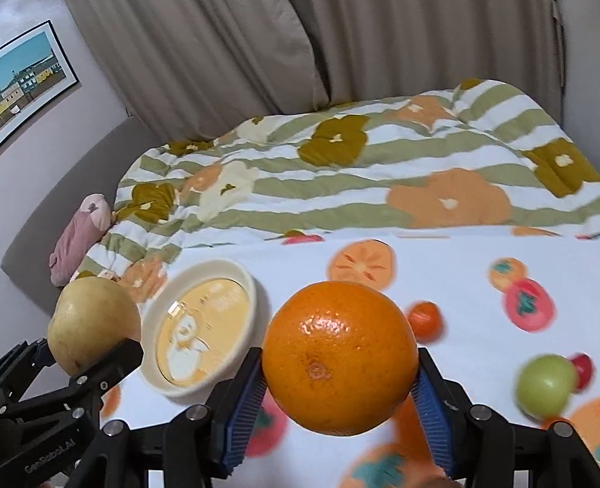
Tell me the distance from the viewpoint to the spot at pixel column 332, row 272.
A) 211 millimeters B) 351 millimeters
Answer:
B)
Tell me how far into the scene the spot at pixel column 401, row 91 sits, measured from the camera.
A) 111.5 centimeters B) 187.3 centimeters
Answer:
A)
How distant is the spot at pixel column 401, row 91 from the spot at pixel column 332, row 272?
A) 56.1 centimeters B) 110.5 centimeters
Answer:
B)
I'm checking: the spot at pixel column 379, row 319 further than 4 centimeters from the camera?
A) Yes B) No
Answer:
A)
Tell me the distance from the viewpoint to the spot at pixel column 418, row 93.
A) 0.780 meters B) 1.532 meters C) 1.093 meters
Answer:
C)
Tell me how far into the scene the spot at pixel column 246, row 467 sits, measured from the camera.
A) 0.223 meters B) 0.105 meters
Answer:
A)
